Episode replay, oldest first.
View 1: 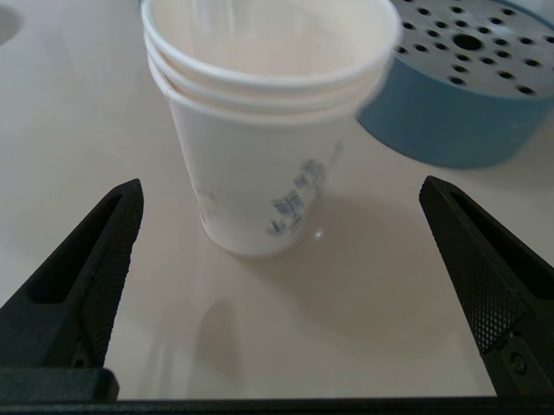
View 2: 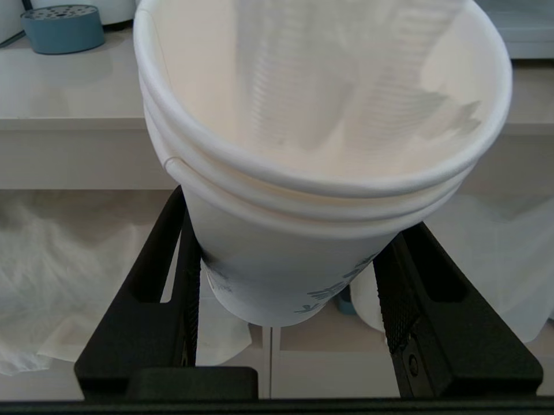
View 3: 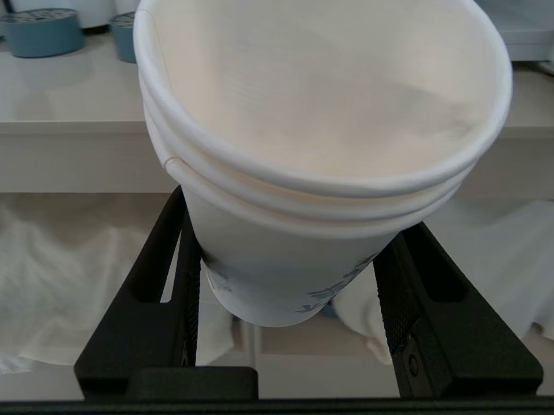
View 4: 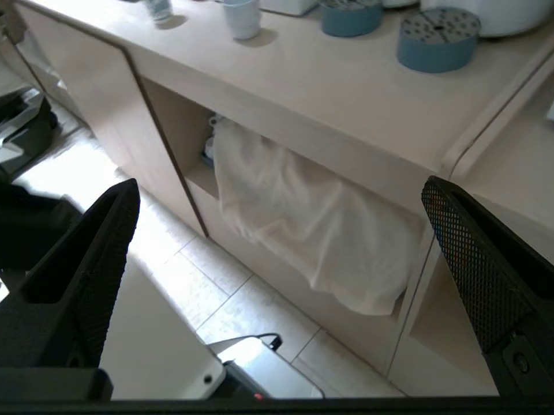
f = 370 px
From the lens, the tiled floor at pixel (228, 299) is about 142 centimetres away.
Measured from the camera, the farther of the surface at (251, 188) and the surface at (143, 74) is the surface at (251, 188).
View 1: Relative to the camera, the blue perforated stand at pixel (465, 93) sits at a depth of 20 centimetres.
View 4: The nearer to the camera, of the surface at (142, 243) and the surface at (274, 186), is the surface at (274, 186).
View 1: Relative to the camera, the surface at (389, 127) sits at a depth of 23 centimetres.
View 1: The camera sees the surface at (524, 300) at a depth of 8 centimetres.
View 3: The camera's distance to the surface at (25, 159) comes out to 44 centimetres.
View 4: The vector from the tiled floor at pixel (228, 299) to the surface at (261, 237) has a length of 44 centimetres.
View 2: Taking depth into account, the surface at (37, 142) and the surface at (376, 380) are 77 centimetres apart.
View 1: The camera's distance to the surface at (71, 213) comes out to 19 centimetres.
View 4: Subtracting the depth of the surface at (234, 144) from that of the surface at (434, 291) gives -35 centimetres.
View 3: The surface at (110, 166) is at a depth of 45 centimetres.
